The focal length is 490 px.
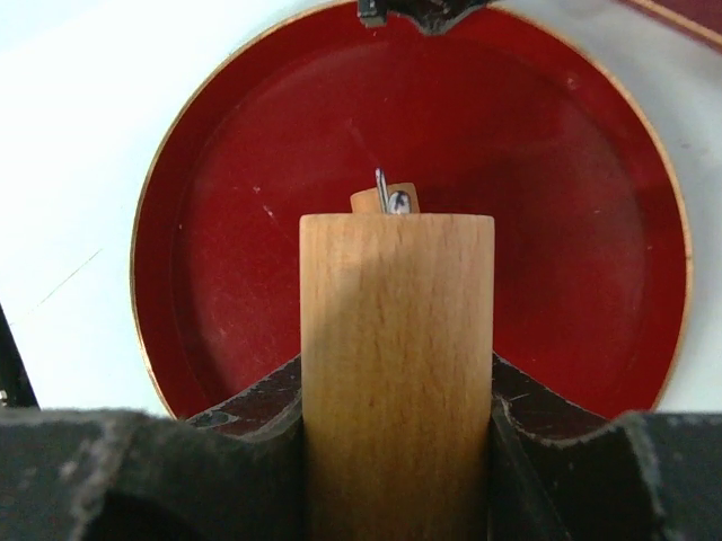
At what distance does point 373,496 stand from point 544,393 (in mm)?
36

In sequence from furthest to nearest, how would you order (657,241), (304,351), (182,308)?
1. (182,308)
2. (657,241)
3. (304,351)

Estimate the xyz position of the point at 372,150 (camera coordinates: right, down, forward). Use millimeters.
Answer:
(7, -70, 284)

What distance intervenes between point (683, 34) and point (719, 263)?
13.4cm

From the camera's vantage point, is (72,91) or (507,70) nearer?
(507,70)

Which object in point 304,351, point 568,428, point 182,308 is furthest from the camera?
point 182,308

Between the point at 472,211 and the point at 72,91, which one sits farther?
the point at 72,91

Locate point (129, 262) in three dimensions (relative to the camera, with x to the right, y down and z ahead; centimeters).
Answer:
(-12.7, -0.5, 27.8)

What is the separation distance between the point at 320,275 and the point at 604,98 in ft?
0.785

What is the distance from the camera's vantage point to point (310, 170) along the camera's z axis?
11.35 inches

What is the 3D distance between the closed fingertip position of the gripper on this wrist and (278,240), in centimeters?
15.9

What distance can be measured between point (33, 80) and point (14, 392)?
0.636 ft

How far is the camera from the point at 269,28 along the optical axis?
10.40 inches

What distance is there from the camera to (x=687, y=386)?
0.267 metres

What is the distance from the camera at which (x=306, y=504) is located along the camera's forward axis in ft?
0.274

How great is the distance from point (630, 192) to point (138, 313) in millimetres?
286

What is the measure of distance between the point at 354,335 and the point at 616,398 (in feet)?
0.809

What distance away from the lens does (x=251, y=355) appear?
11.63 inches

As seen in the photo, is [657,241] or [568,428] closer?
[568,428]

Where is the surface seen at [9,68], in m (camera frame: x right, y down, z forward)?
(-0.215, -0.124, 0.314)

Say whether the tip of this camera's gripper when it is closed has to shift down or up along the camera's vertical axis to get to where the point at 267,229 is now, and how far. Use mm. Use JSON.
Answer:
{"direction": "up", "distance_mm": 42}

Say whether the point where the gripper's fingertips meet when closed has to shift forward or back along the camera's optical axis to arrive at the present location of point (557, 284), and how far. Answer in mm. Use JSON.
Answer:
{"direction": "forward", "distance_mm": 124}

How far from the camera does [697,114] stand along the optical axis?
262mm

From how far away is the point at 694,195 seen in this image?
0.865 feet

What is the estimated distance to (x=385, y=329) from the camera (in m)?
0.081

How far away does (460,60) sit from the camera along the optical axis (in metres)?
0.276

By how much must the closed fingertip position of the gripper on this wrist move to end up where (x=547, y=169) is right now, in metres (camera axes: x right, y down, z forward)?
(0.096, -0.076, 0.123)
